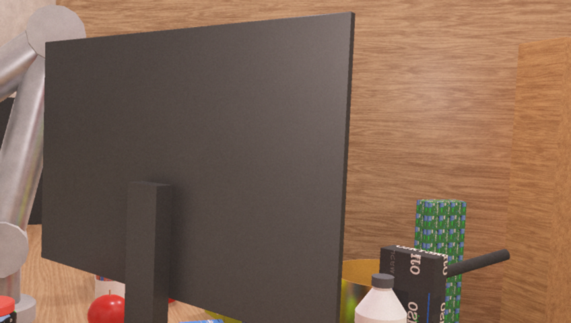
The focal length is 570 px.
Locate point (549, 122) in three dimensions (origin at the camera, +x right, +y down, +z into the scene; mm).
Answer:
(1092, -160, 2359)

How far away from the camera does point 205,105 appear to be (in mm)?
673

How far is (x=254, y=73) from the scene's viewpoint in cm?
62.7

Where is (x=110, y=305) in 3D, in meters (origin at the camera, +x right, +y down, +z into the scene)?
(-0.285, 0.235, 0.928)

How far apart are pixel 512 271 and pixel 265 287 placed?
7.198 feet

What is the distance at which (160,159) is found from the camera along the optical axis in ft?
2.372

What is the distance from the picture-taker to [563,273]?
2385 mm

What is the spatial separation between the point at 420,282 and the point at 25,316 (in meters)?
0.657

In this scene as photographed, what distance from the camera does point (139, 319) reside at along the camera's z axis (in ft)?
2.342

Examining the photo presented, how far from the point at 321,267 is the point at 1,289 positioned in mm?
642

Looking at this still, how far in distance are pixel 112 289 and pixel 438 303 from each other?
2.115ft

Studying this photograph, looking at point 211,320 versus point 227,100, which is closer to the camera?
point 227,100

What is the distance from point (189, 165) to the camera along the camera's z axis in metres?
0.692

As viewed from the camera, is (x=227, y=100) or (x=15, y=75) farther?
(x=15, y=75)

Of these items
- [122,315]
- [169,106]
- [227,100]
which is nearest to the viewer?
[227,100]

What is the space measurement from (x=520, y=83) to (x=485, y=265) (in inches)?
66.32

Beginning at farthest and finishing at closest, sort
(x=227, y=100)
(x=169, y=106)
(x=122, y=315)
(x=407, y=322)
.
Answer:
1. (x=122, y=315)
2. (x=407, y=322)
3. (x=169, y=106)
4. (x=227, y=100)

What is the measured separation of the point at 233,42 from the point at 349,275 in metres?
0.574

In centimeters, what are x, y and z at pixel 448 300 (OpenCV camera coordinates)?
(64.7, 55.3, 226.4)

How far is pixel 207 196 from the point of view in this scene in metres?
0.675

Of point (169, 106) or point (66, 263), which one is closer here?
point (169, 106)

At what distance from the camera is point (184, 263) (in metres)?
0.700

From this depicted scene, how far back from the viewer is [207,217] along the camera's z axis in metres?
0.675
